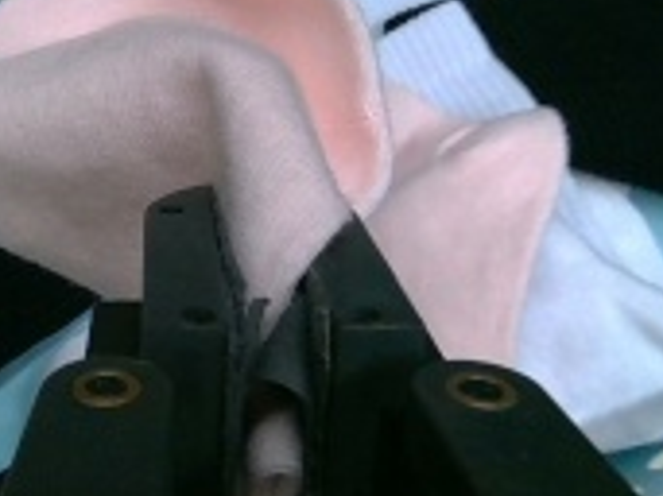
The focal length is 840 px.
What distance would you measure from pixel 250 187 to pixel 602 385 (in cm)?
15.2

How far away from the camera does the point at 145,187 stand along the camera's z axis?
12.8 centimetres

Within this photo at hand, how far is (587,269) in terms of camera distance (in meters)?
0.22

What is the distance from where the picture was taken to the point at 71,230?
0.14 meters

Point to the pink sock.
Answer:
[164,118]

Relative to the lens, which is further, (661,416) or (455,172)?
(661,416)

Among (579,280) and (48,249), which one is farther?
(579,280)

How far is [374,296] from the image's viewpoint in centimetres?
8.8

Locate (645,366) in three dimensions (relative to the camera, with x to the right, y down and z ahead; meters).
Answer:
(0.074, 0.028, 0.223)

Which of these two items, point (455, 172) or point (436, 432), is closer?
point (436, 432)

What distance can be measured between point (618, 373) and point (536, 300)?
26mm

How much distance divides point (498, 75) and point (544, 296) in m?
0.06

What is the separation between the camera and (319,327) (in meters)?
0.09

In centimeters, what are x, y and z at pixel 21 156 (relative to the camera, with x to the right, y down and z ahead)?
(-5.0, -1.5, 12.8)

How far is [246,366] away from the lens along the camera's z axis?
8.9cm

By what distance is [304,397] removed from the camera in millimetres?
86

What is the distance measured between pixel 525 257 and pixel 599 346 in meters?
0.04

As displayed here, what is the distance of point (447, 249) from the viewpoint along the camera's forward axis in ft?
0.65
